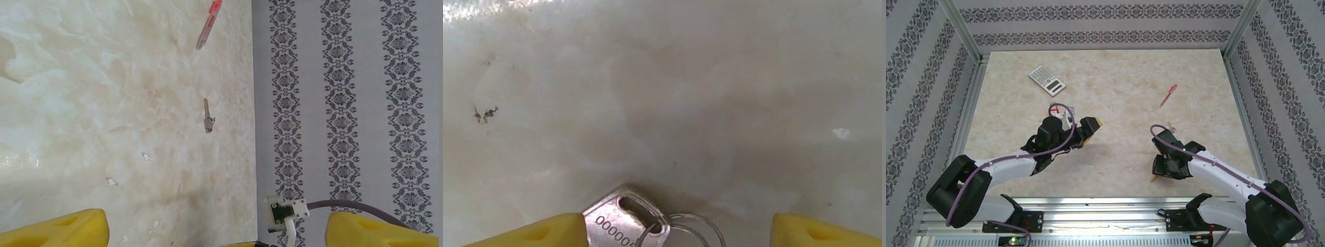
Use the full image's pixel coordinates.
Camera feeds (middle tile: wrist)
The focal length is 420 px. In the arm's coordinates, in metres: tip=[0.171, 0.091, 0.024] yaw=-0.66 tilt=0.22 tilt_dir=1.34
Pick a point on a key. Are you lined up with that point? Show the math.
Key: at (616, 230)
Where the gripper would land: (684, 193)
Gap right in the picture ≈ -0.019 m
Gap up in the picture ≈ -0.012 m
Picture right, in the arm's axes = (cos(yaw), sin(yaw)) = (cos(-0.66), sin(-0.66)) = (0.790, -0.613)
Picture up, in the arm's axes = (-sin(yaw), cos(yaw)) = (0.613, 0.790)
Move = gap right × picture right + gap up × picture up = -0.019 × (0.790, -0.613) + (-0.012) × (0.613, 0.790) = (-0.022, 0.002) m
Target = tip + move = (0.171, 0.091) + (-0.022, 0.002) = (0.149, 0.093) m
Distance to move = √((-0.022)² + 0.002²) = 0.022 m
Lined up (within 0.02 m)? 0.022 ≥ 0.02, so no
